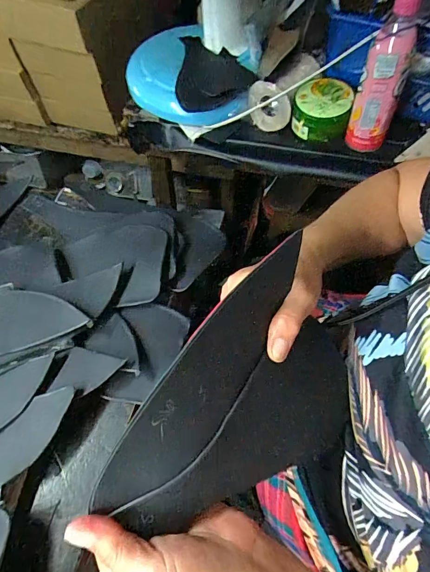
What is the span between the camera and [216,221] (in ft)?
3.320

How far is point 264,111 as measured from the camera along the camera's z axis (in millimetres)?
623

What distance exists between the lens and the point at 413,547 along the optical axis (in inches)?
8.46

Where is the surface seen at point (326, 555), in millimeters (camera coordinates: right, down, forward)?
(97, 236, 314)

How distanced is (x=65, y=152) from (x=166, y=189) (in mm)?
379

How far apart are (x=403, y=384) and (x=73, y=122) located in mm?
1016

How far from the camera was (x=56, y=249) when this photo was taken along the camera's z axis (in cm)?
39.9

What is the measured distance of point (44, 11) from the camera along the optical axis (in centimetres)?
70.6

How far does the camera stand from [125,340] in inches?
13.32

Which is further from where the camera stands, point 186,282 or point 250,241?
point 250,241

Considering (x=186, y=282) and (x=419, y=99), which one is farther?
(x=419, y=99)

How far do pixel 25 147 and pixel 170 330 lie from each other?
41.00 inches

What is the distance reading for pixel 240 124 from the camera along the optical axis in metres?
0.654

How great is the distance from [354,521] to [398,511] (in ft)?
0.198

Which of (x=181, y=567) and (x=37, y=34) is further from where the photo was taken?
(x=37, y=34)

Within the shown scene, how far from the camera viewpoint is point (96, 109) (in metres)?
0.904

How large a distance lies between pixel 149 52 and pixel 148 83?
88 millimetres

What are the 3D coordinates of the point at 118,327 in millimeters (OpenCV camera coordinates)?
(-95, 41, 352)

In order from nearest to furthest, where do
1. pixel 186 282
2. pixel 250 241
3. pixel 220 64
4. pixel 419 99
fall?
pixel 186 282, pixel 419 99, pixel 220 64, pixel 250 241

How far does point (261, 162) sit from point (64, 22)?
482 mm

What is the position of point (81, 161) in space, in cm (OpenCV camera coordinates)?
(-42.3, -39.5, 113.0)

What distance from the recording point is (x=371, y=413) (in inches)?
10.44

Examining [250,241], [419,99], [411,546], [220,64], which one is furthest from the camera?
[250,241]
